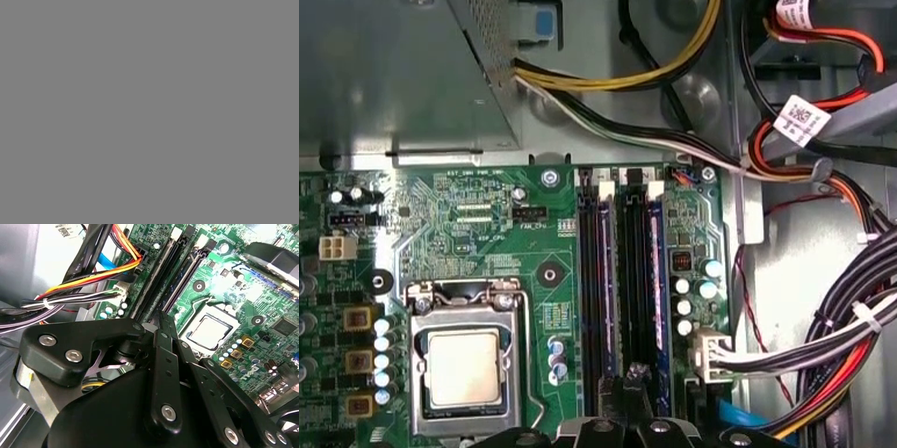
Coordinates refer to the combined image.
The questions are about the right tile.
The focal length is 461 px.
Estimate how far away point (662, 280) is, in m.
0.195
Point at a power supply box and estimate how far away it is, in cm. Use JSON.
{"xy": [351, 45], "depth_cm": 9.9}
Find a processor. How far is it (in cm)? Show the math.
Pixel: (463, 369)
Edge pixels: (459, 329), (464, 406)
Apparent size = √((464 - 459)² + (406 - 329)²) = 77 px
True size ≈ 3.3 cm
Distance = focal length · true size / apparent size = 461 · 3.3 / 77 = 19.8 cm
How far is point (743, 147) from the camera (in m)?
0.221
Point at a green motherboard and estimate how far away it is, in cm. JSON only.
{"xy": [490, 232], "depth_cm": 20.6}
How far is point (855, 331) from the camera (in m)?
0.157
